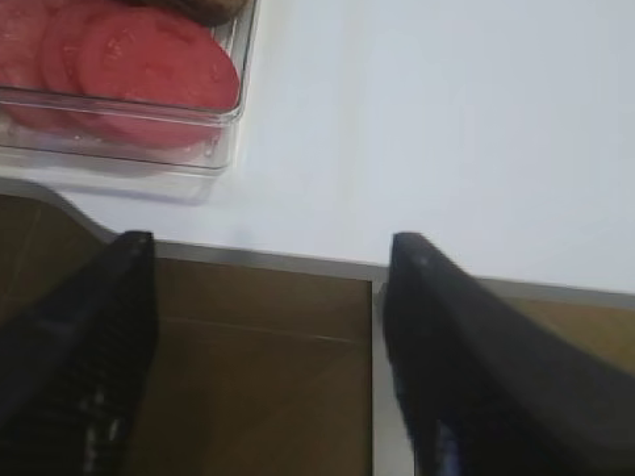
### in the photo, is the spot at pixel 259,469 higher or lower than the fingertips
The spot at pixel 259,469 is lower in the photo.

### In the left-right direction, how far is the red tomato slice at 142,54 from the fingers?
Something like 6.3 centimetres to the left.

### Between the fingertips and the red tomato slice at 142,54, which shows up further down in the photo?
The fingertips are further down in the photo.

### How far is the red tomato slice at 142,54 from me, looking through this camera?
I'd say 31.3 centimetres.

